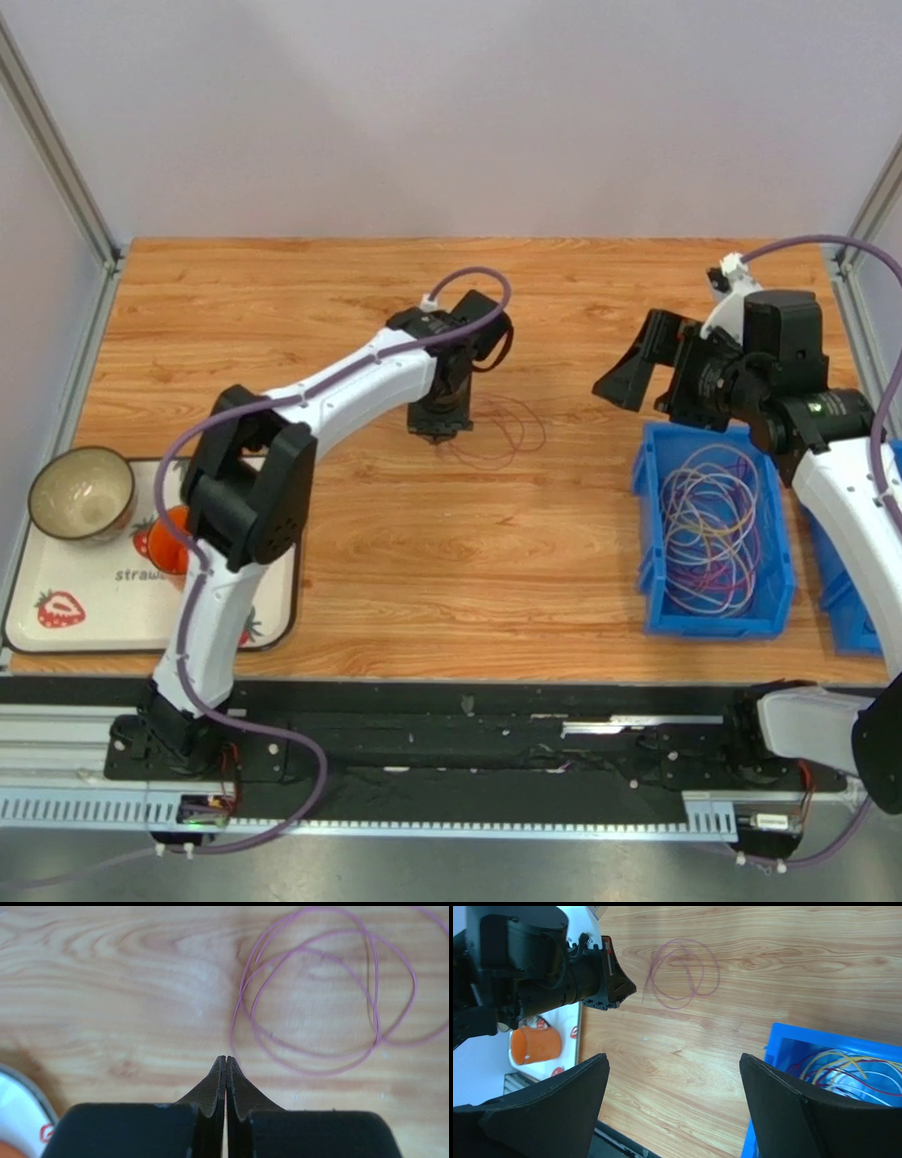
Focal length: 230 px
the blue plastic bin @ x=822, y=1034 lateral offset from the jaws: right by 125 mm
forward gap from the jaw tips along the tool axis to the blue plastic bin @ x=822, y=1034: 37 mm
